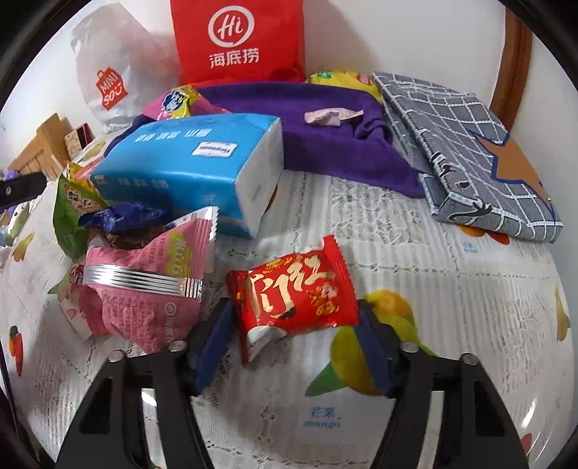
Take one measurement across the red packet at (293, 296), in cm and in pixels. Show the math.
Real span ≈ 5.7 cm
Endpoints: (238, 316), (349, 277)
Span in the image = sqrt((349 - 238)^2 + (316 - 277)^2) = 118 px
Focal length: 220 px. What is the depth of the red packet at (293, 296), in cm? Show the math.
Depth = focal length * real span / span in the image = 220 * 5.7 / 118 = 10.6 cm
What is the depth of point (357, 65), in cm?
33.4
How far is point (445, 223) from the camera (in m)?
0.16
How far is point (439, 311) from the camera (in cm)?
11.6
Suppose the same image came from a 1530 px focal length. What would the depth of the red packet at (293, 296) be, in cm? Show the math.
Depth = focal length * real span / span in the image = 1530 * 5.7 / 118 = 73.9 cm
